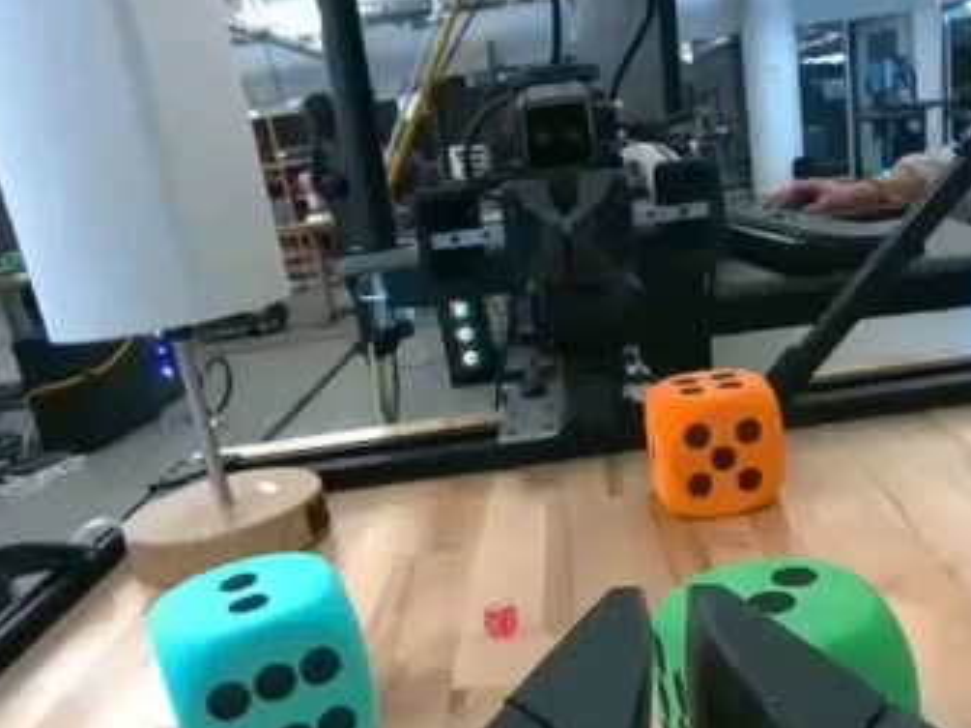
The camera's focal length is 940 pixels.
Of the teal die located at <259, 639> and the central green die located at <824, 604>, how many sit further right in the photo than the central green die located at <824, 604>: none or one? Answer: none
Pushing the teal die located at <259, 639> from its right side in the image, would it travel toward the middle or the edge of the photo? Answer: the edge
